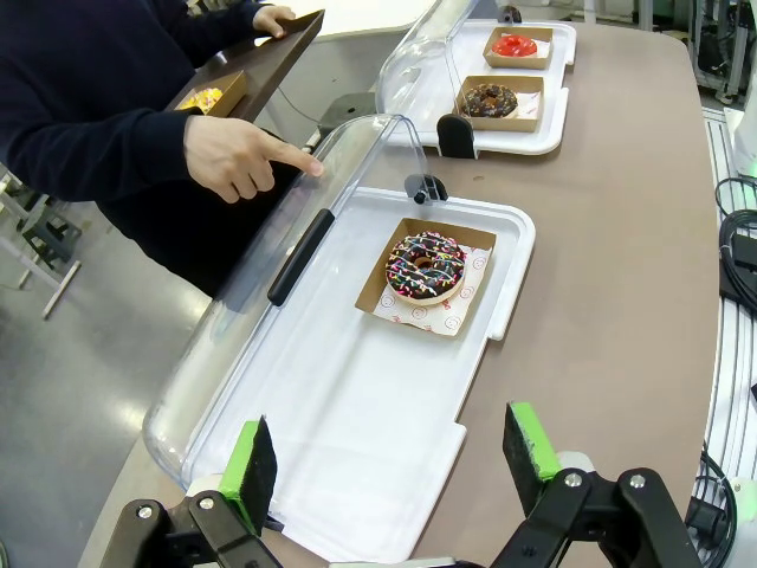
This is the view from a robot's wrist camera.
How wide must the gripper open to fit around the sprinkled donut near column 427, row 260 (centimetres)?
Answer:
Close to 9.2 centimetres.
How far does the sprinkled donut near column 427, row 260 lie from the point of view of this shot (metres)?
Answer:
Approximately 0.510 metres.
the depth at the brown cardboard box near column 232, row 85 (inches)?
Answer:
Around 21.1 inches.
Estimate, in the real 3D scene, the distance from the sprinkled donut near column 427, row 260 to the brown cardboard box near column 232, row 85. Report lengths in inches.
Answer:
Straight line: 14.5 inches.
